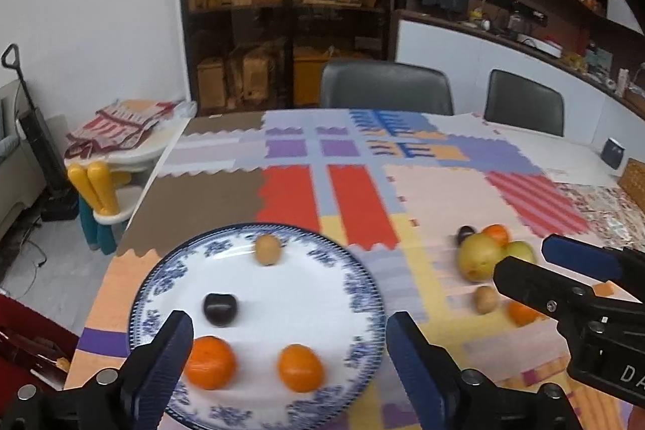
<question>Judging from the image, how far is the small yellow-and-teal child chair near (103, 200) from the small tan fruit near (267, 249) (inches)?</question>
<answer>42.8 in.</answer>
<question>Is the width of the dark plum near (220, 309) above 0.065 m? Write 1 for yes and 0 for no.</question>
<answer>0</answer>
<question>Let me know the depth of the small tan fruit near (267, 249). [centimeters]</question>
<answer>29.0 cm.</answer>
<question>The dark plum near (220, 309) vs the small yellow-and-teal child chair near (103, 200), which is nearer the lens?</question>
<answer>The dark plum.</answer>
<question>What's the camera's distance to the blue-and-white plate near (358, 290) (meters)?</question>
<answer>0.268 m.</answer>
